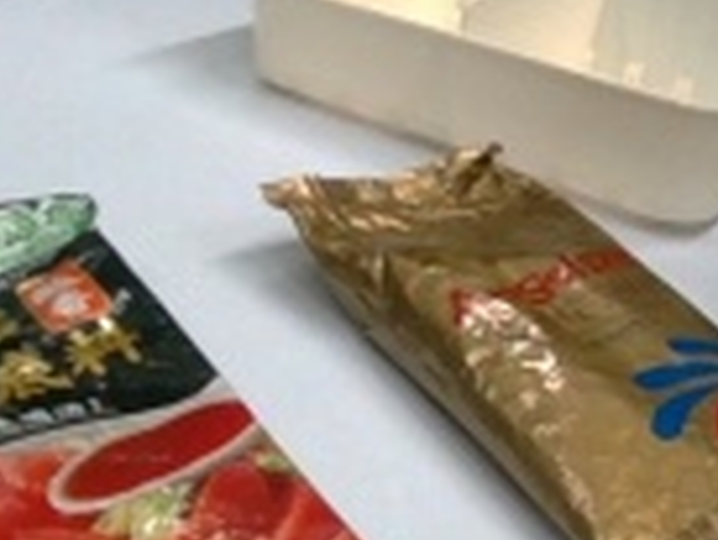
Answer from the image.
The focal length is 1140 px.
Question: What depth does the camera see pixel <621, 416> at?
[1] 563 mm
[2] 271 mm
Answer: [2] 271 mm

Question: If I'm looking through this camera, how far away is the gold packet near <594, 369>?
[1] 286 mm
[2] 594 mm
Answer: [1] 286 mm

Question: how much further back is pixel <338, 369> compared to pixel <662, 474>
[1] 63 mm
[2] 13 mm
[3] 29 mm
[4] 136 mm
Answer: [1] 63 mm

